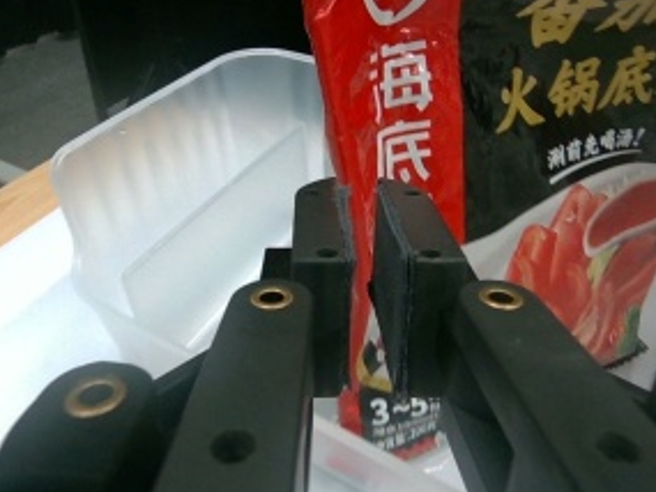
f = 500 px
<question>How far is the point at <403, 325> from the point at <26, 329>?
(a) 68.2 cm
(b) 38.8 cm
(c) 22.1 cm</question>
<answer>c</answer>
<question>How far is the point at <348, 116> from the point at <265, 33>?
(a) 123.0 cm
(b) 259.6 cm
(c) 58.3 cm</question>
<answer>a</answer>
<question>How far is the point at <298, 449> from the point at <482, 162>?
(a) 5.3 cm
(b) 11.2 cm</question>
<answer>b</answer>
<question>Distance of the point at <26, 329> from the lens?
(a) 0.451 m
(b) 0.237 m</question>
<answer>b</answer>
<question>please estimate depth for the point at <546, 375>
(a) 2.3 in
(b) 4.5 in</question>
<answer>a</answer>
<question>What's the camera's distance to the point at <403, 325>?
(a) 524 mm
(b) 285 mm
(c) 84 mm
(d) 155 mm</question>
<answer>c</answer>
